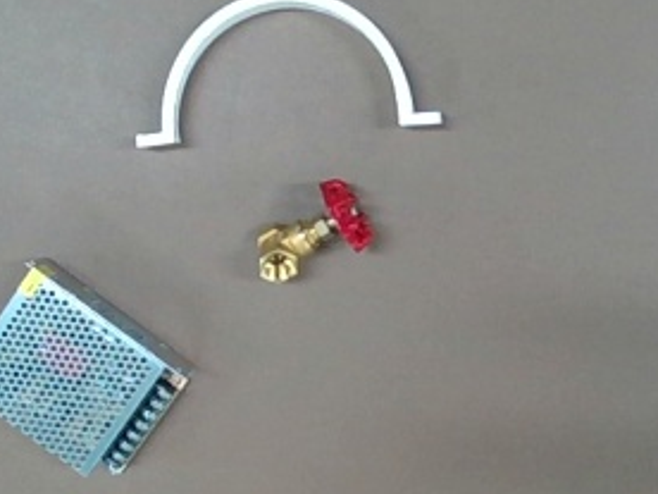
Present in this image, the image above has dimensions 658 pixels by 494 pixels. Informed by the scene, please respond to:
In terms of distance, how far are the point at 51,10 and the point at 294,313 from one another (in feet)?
0.857

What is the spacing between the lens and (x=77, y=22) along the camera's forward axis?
0.632m

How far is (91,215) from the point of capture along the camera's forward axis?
0.642 meters

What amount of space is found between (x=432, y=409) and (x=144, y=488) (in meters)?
0.215

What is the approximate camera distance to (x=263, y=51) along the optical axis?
2.057 ft

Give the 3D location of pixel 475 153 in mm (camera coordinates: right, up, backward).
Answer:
(98, 61, -625)

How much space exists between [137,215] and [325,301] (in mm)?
142

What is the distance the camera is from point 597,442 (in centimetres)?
63.5

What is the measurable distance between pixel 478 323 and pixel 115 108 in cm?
28.7

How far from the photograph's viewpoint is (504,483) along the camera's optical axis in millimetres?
641

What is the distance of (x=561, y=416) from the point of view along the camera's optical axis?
0.635 m

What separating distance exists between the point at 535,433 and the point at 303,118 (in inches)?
10.59

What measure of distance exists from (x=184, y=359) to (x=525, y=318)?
0.238m

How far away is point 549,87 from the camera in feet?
2.030

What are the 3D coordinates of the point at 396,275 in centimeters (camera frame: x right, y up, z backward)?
(4.6, -2.0, -63.4)

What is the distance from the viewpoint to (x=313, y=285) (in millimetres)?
638

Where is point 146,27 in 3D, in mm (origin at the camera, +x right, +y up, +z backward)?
(-122, 146, -630)

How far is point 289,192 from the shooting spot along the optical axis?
2.078ft
